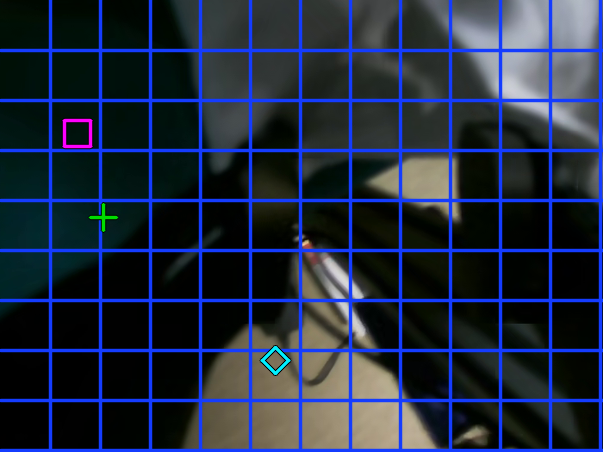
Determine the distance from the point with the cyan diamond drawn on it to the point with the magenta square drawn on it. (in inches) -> 36.6 inches
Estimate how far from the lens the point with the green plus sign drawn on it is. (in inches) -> 5.1 inches
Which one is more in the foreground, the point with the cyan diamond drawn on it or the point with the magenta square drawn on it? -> the point with the magenta square drawn on it
